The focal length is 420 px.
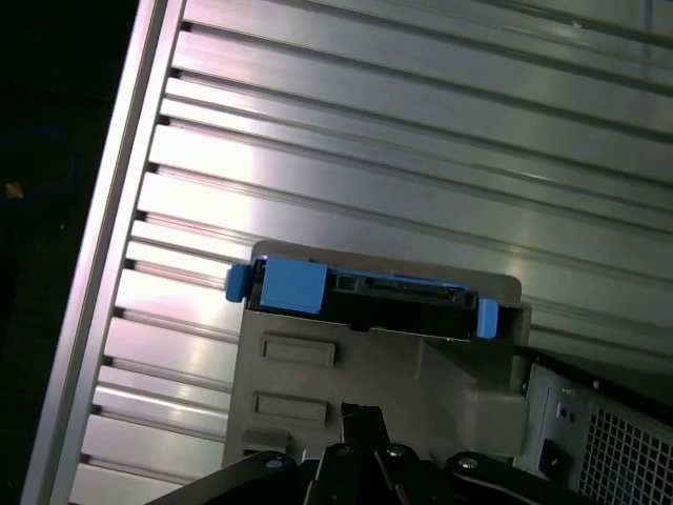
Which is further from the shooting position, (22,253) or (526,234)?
(22,253)

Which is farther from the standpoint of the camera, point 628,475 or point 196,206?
point 196,206

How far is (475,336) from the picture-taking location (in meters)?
0.179

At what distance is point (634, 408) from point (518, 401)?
0.080 meters

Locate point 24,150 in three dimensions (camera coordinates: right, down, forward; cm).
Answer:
(-86.6, -29.6, 114.0)

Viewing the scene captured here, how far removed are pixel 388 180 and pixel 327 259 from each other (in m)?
0.081

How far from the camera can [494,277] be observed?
1.094ft

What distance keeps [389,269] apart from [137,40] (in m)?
0.276

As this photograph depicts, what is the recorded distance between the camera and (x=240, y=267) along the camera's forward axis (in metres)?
0.171

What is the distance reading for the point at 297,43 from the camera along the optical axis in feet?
1.112

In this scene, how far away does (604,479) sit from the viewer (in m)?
0.250

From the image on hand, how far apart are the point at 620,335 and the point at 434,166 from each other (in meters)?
0.208

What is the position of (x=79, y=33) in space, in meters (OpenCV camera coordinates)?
(-0.714, -0.623, 1.140)

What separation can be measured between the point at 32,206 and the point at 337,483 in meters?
1.364

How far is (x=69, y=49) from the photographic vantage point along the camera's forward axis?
1.138 m

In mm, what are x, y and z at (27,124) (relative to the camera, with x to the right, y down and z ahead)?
(-855, -368, 1137)

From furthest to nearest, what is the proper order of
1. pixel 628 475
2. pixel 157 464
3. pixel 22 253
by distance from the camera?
pixel 22 253 > pixel 157 464 > pixel 628 475

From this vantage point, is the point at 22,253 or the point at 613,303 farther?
the point at 22,253

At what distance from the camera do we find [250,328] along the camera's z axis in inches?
12.83

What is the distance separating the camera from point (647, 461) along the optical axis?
22.2 cm

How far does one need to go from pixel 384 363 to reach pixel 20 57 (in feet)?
4.476

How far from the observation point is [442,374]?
267 mm

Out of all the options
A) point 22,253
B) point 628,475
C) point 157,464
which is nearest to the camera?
point 628,475
